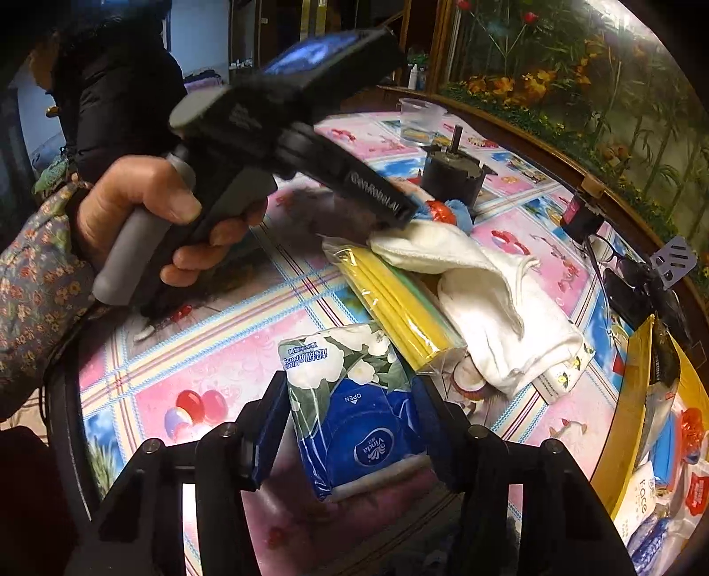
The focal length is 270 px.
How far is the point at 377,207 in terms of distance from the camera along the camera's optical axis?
140mm

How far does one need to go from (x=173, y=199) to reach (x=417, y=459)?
154mm

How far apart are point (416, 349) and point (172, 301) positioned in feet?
0.531

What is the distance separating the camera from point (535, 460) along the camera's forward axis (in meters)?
0.060

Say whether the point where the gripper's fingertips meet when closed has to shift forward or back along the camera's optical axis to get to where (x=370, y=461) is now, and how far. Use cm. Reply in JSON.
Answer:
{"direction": "back", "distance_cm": 3.5}

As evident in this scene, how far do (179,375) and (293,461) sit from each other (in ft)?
0.268

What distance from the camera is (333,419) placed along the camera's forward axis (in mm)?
100

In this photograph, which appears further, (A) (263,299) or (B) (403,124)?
(B) (403,124)

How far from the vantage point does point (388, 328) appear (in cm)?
12.7

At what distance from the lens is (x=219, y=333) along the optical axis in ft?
0.499

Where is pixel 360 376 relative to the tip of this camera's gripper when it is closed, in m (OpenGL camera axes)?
(0.003, 0.007, 0.017)

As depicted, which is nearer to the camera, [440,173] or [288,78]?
[288,78]

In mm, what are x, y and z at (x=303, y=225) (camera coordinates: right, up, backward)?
(-39, 68, -221)

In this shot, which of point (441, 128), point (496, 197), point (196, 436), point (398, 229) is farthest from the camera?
point (441, 128)

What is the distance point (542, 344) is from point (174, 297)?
0.241 meters

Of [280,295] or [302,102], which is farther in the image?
[280,295]

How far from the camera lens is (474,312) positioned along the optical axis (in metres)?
0.150

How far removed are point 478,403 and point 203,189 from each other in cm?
19.0

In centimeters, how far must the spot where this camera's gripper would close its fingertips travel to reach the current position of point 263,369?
5.0

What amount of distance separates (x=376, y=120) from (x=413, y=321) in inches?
18.42

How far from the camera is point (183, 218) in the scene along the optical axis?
101mm

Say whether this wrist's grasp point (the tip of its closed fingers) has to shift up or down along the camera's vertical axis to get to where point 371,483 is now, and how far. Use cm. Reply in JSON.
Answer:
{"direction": "down", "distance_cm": 3.5}

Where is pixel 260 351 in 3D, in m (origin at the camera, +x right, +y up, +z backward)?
(-0.051, -0.026, -0.148)

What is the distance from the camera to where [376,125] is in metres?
0.414

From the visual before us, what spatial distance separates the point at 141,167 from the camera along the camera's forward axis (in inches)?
3.21

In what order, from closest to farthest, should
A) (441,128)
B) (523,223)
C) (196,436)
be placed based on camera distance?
1. (196,436)
2. (523,223)
3. (441,128)

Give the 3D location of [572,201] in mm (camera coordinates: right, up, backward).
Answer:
(306, 144, -259)
